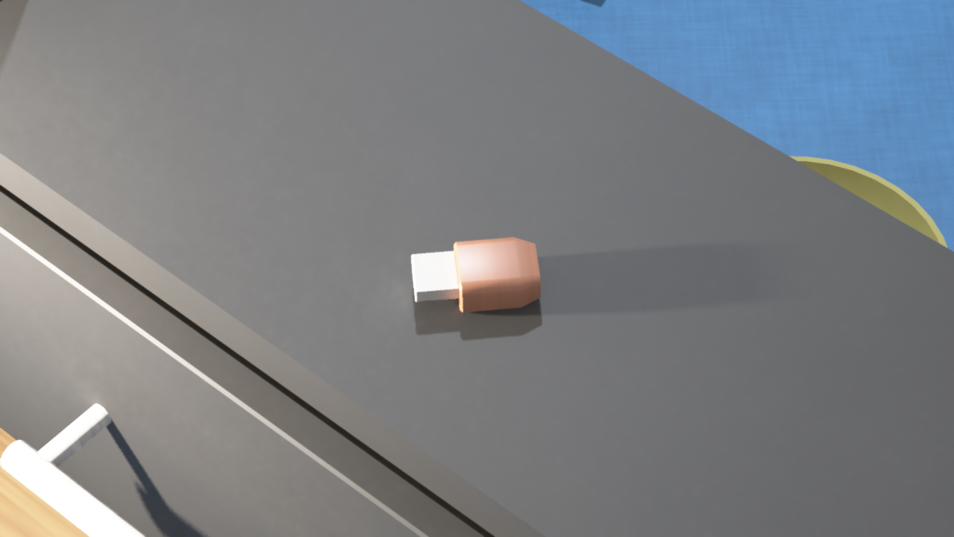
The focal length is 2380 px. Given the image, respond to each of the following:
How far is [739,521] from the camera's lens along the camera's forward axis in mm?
642

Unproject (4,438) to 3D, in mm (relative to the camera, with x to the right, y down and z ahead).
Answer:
(-207, 75, 1041)

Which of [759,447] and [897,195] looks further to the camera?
[897,195]

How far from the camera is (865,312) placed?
2.257 ft

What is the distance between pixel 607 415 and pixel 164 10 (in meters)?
0.216

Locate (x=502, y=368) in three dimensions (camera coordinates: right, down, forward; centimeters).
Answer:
(0.7, 2.9, 67.7)

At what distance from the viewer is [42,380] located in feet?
2.611

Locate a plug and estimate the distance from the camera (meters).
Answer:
(480, 274), 0.684 meters

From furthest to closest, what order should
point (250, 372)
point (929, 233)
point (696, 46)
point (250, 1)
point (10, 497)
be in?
1. point (696, 46)
2. point (929, 233)
3. point (10, 497)
4. point (250, 1)
5. point (250, 372)

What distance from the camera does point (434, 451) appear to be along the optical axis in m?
0.658

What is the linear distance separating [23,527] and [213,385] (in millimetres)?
340

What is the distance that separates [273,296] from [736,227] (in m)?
0.140

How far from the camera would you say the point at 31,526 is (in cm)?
101.1

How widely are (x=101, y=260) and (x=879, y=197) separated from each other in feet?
1.286

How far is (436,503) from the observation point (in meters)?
0.671

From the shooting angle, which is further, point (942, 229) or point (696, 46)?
point (696, 46)

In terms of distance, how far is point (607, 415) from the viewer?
665mm

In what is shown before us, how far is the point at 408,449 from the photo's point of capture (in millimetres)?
665
